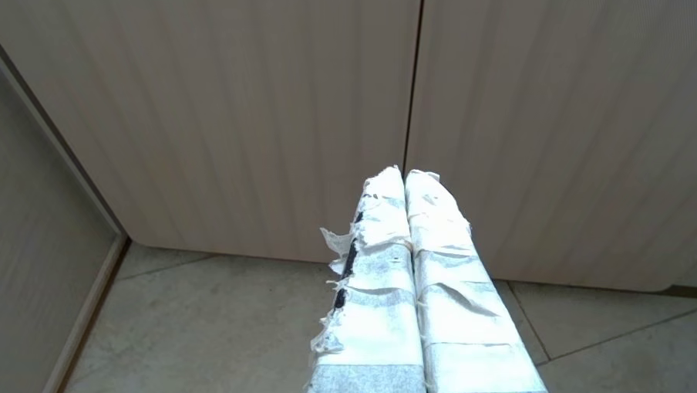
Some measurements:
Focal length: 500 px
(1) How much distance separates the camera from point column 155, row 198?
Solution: 710 mm from the camera.
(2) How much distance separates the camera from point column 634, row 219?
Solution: 622 mm from the camera.
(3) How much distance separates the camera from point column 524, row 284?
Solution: 826 mm from the camera.
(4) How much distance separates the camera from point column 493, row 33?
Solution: 441 mm from the camera.
